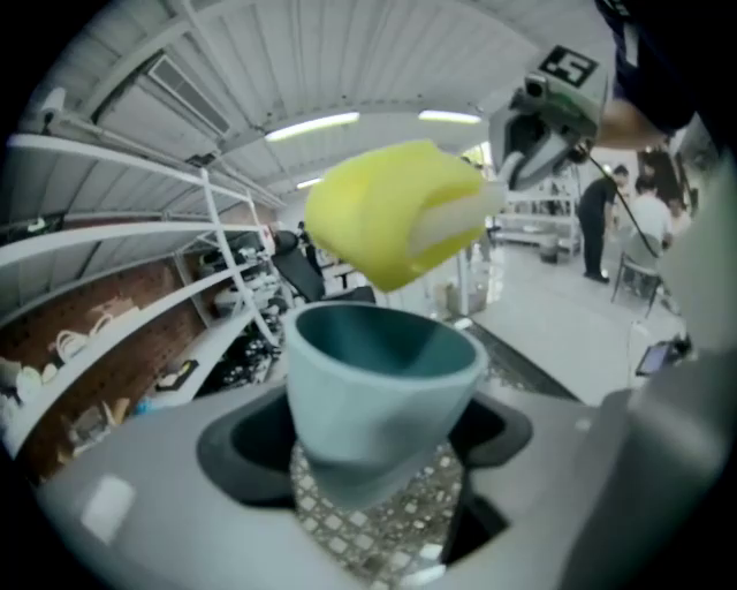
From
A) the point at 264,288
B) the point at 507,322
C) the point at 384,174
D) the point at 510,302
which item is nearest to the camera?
the point at 384,174

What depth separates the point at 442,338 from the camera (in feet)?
0.352

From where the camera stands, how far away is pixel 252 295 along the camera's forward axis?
161.0 cm

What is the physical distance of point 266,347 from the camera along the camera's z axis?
55.78 inches

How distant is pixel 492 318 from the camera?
4.635 feet

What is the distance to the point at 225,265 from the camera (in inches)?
54.15

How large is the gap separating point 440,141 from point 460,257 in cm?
430.8

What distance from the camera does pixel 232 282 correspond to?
5.259 ft

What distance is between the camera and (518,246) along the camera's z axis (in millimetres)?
3063

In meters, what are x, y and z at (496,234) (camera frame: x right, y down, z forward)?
(2.998, -1.459, 3.482)

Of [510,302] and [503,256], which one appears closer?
[510,302]

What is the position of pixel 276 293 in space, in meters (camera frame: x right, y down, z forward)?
(-1.380, -0.035, 2.372)

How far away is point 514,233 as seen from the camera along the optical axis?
3140 millimetres

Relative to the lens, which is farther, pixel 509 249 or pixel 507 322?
pixel 509 249

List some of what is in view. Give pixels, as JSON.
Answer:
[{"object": "cup", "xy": [379, 379]}]

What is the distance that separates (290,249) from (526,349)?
1.967m

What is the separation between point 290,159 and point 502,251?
4.709 m

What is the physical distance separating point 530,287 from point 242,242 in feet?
12.297
